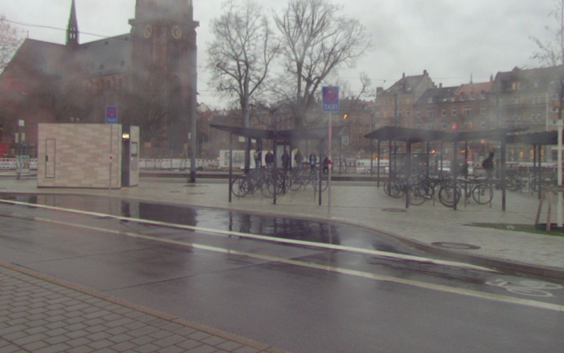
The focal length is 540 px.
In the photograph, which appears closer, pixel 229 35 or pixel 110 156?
pixel 110 156

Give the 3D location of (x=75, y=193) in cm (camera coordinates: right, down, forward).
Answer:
(-898, 73, 2308)

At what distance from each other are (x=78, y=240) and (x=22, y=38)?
5276 centimetres

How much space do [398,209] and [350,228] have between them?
7349 mm

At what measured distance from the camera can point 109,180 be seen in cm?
2302

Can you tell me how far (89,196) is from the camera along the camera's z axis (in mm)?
23091

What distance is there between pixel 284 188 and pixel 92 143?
8.64 metres

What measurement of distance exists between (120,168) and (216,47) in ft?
150

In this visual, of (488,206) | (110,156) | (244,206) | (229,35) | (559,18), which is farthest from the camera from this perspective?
(229,35)

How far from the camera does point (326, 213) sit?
49.8ft

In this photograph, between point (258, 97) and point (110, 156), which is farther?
point (258, 97)

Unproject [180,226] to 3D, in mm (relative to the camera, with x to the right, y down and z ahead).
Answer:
(-2283, 1080, 12056)

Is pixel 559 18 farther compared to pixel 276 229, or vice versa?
pixel 276 229

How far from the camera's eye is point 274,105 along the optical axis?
5937 centimetres

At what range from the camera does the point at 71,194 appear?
23173 mm

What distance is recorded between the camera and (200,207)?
16.0 metres

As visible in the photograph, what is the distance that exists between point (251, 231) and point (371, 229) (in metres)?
11.2

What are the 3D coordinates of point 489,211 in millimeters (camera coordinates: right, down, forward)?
(6512, 1048, 17278)

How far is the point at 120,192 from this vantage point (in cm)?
2293

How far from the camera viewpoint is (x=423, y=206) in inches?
721

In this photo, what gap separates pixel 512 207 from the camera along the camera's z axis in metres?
18.4

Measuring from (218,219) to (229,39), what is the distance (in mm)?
54104

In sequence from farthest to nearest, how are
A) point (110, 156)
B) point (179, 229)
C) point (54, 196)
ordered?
1. point (110, 156)
2. point (54, 196)
3. point (179, 229)
